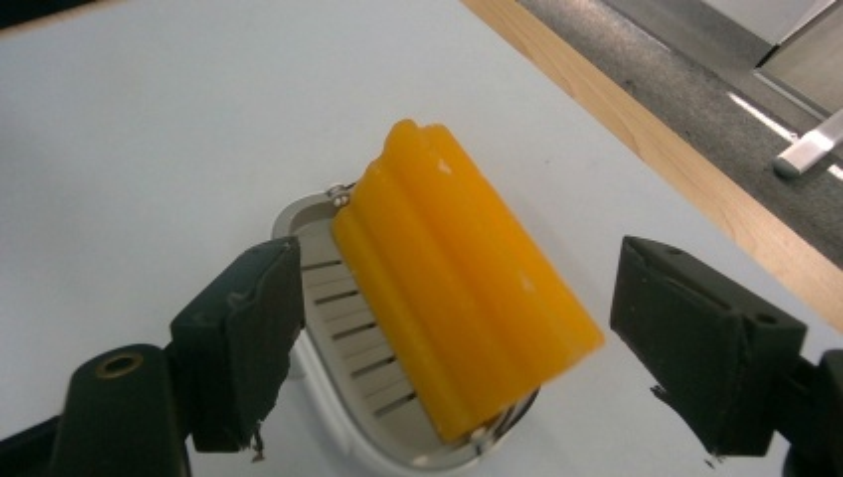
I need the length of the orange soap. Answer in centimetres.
10.4 cm
